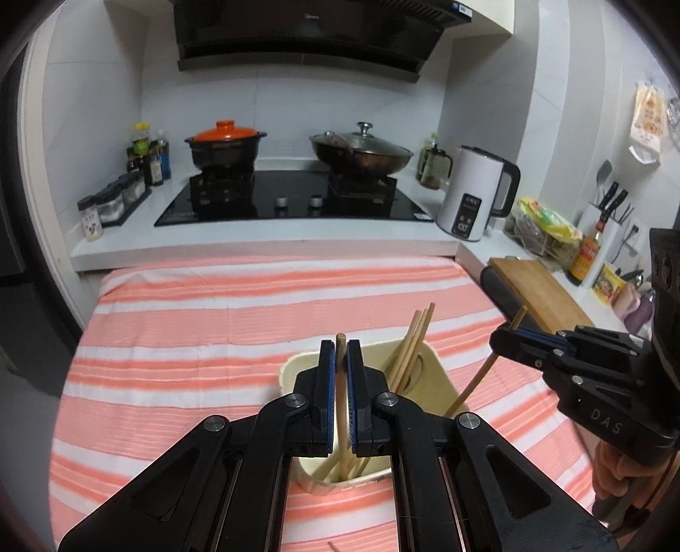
Tell me the distance from the viewpoint to the surface at x=458, y=192. -> 61.0 cm.
From the camera's point of view, how much farther is the surface at x=278, y=164 than the surface at x=147, y=159? -> Estimated 29.6 cm.
Determine the distance from the surface at x=428, y=134 to the surface at x=278, y=164. -> Roughly 69.3 cm in a straight line.
Determine whether the surface at x=428, y=134 is positioned farther from the camera than the surface at x=331, y=74. -> Yes
If you stretched a string from the surface at x=458, y=192 straight to the surface at x=256, y=305, how long would it be? -> It's about 56.2 cm.
